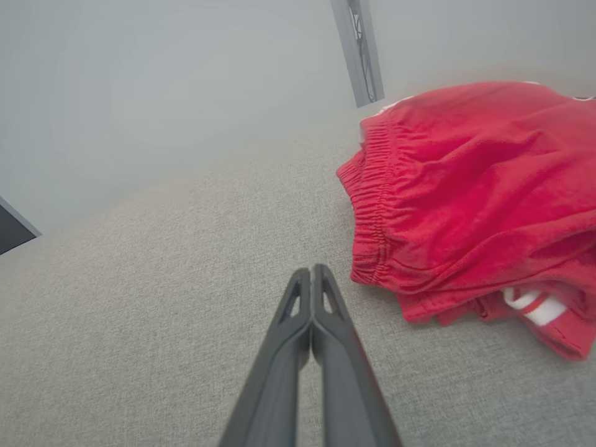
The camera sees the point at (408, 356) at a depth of 6 in.
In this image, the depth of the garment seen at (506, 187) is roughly 6 in.
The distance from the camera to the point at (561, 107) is 6 in.
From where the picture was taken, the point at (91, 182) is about 30 in away.
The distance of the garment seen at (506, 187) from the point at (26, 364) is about 15 in.
